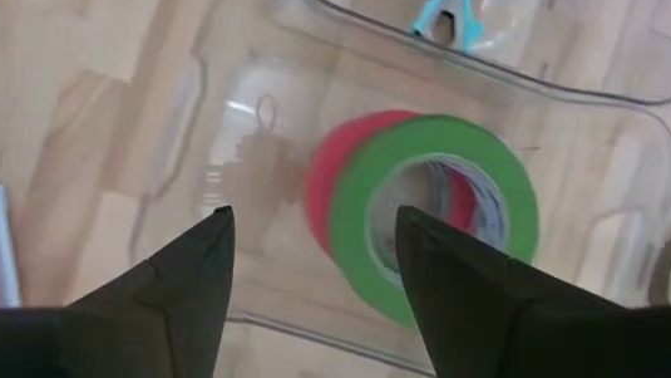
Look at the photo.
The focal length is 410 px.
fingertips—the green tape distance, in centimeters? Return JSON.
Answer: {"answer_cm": 14.7}
